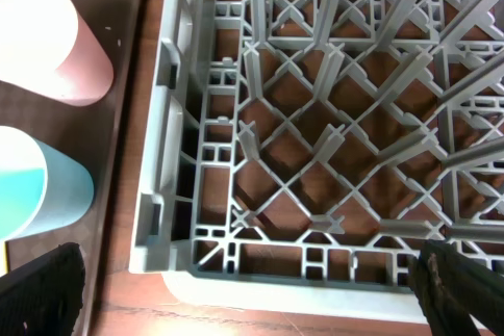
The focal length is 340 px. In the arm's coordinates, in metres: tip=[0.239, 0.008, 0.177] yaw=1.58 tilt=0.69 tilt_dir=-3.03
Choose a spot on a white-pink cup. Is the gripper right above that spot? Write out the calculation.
White-pink cup: at (40, 51)
Spot straight below the gripper: (262, 247)
Offset right in the image ≈ -0.172 m
Offset up in the image ≈ 0.149 m
Image right, in the arm's axes = (cos(yaw), sin(yaw)) = (cos(1.58), sin(1.58)) = (-0.009, 1.000)
Image up, in the arm's axes = (-sin(yaw), cos(yaw)) = (-1.000, -0.009)
Move = offset right · image right + offset up · image up = -0.172 · (-0.009, 1.000) + 0.149 · (-1.000, -0.009) = (-0.147, -0.173) m
Goal = tip + move = (0.239, 0.008) + (-0.147, -0.173) = (0.092, -0.165) m
Length of the move = √((-0.147)² + (-0.173)²) = 0.227 m
Lined up (within 0.02 m)? 0.227 ≥ 0.02, so no
